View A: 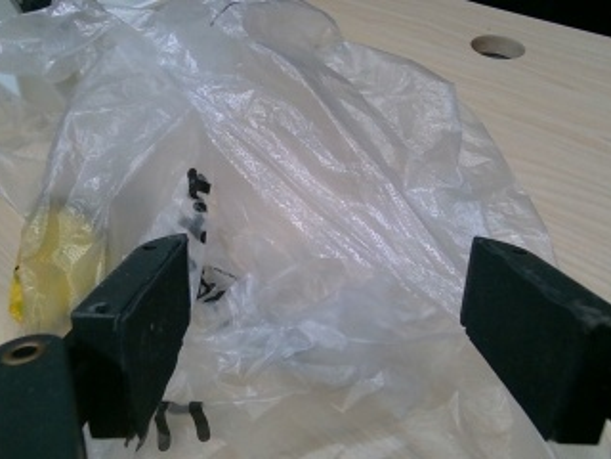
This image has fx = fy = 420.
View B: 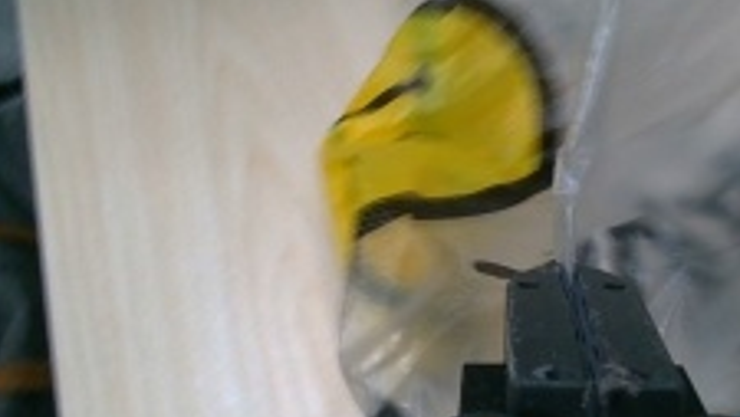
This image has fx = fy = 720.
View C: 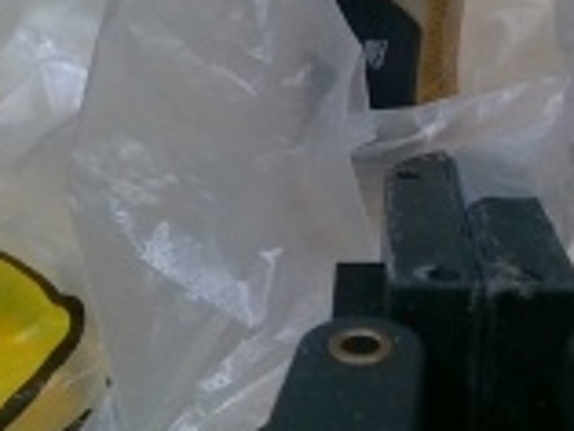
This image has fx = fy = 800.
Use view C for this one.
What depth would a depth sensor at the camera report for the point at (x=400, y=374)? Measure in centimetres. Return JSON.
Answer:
{"result_cm": 6.7}
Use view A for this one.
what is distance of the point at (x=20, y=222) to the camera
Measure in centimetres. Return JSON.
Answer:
{"result_cm": 25.7}
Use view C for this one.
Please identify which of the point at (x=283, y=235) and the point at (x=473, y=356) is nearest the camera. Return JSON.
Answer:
{"result": "point at (x=473, y=356)"}
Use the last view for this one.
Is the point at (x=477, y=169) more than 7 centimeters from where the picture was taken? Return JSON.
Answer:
{"result": true}
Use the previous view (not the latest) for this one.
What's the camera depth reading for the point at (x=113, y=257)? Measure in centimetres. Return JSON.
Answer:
{"result_cm": 21.5}
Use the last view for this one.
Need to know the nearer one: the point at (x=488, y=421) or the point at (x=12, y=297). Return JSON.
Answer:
{"result": "point at (x=488, y=421)"}
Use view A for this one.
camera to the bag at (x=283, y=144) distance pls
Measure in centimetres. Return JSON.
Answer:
{"result_cm": 19.5}
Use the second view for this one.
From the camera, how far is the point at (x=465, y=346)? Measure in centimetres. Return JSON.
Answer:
{"result_cm": 15.1}
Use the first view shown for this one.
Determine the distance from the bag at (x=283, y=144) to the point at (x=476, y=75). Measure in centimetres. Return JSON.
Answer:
{"result_cm": 25.7}
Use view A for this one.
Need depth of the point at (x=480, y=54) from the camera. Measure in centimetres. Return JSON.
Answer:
{"result_cm": 39.6}
